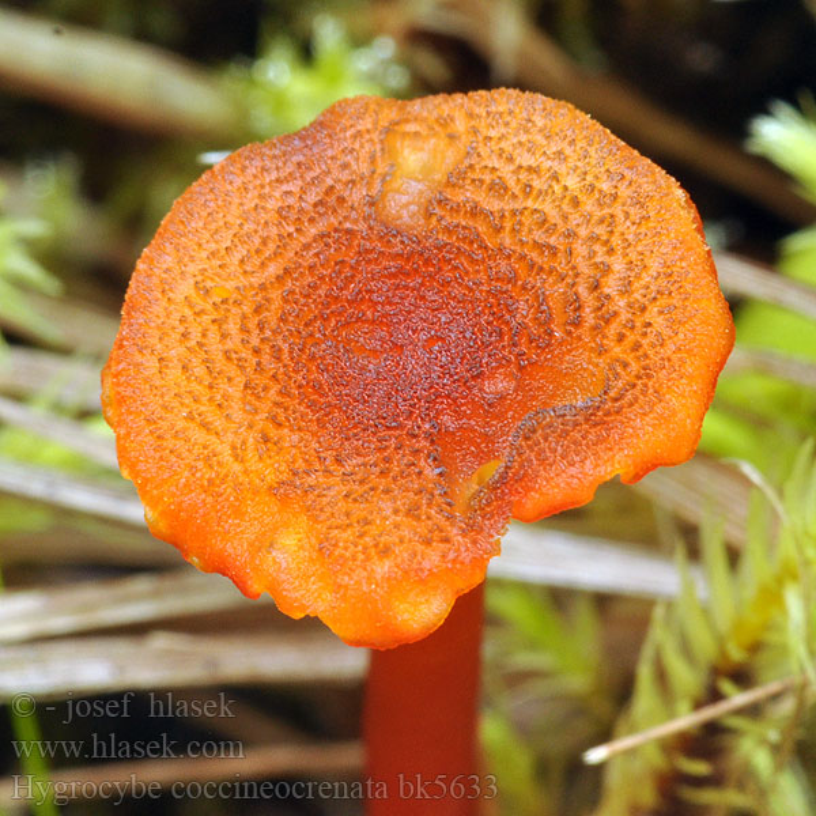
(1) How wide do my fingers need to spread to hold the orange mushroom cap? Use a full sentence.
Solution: The real-world width of the orange mushroom cap is close to 0.014 meters.
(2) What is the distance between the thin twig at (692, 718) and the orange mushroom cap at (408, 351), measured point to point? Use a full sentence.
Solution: From the thin twig at (692, 718) to the orange mushroom cap at (408, 351) it is 0.013 meters.
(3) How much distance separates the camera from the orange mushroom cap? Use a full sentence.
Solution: Judging by eye, the orange mushroom cap is 0.035 meters from the camera.
